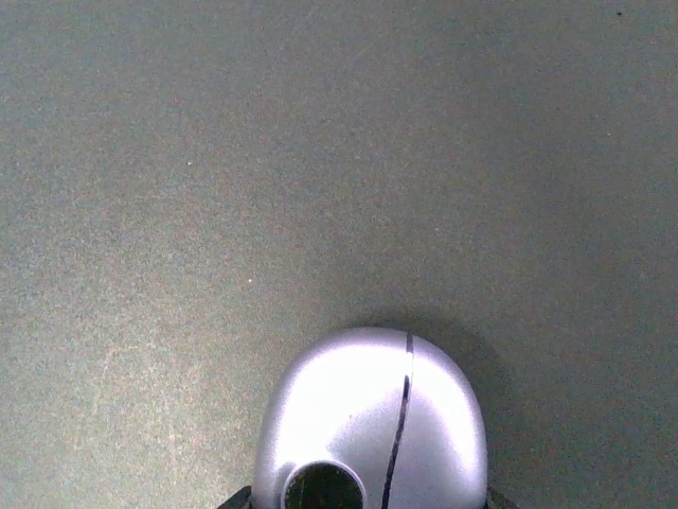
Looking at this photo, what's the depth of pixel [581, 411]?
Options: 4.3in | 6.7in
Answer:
4.3in
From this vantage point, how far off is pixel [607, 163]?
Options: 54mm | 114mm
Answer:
114mm
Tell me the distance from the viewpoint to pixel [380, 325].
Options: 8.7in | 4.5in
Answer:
4.5in
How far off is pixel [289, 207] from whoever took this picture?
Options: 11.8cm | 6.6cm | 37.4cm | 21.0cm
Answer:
11.8cm
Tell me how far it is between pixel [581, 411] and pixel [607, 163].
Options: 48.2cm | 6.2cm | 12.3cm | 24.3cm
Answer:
6.2cm
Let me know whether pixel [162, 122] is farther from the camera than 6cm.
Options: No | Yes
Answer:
Yes
